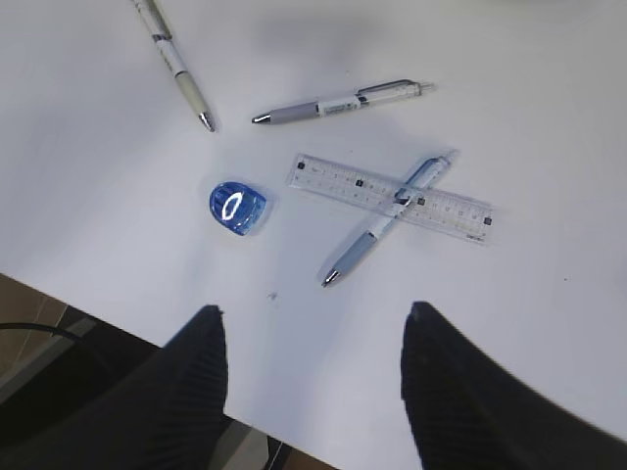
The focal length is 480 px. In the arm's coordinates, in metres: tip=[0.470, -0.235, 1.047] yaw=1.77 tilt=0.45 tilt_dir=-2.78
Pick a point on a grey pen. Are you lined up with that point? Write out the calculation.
Grey pen: at (432, 170)
Spot straight below the gripper: (330, 253)
Offset right in the image ~ 0.079 m
Offset up in the image ~ 0.065 m
Image right, in the arm's axes = (cos(yaw), sin(yaw)) = (cos(1.77), sin(1.77)) = (-0.198, 0.980)
Image up, in the arm's axes = (-sin(yaw), cos(yaw)) = (-0.980, -0.198)
Move = offset right * image right + offset up * image up = 0.079 * (-0.198, 0.980) + 0.065 * (-0.980, -0.198) = (-0.079, 0.065) m
New position = tip + move = (0.470, -0.235) + (-0.079, 0.065) = (0.391, -0.170) m
Distance to move = sqrt((-0.079)**2 + 0.065**2) = 0.102 m
Lined up (within 0.02 m)? 0.102 >= 0.02, so no
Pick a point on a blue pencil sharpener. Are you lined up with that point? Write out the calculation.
Blue pencil sharpener: at (236, 205)
Spot straight below the gripper: (330, 253)
Offset right in the image ~ -0.073 m
Offset up in the image ~ 0.039 m
Image right, in the arm's axes = (cos(yaw), sin(yaw)) = (cos(1.77), sin(1.77)) = (-0.198, 0.980)
Image up, in the arm's axes = (-sin(yaw), cos(yaw)) = (-0.980, -0.198)
Move = offset right * image right + offset up * image up = -0.073 * (-0.198, 0.980) + 0.039 * (-0.980, -0.198) = (-0.024, -0.079) m
New position = tip + move = (0.470, -0.235) + (-0.024, -0.079) = (0.446, -0.314) m
Distance to move = sqrt((-0.024)**2 + (-0.079)**2) = 0.083 m
Lined up (within 0.02 m)? 0.083 >= 0.02, so no
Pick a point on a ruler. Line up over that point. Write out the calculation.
Ruler: at (458, 215)
Spot straight below the gripper: (330, 253)
Offset right in the image ~ 0.098 m
Offset up in the image ~ 0.029 m
Image right, in the arm's axes = (cos(yaw), sin(yaw)) = (cos(1.77), sin(1.77)) = (-0.198, 0.980)
Image up, in the arm's axes = (-sin(yaw), cos(yaw)) = (-0.980, -0.198)
Move = offset right * image right + offset up * image up = 0.098 * (-0.198, 0.980) + 0.029 * (-0.980, -0.198) = (-0.048, 0.090) m
New position = tip + move = (0.470, -0.235) + (-0.048, 0.090) = (0.422, -0.145) m
Distance to move = sqrt((-0.048)**2 + 0.090**2) = 0.102 m
Lined up before the move (within 0.02 m)? 0.102 >= 0.02, so no
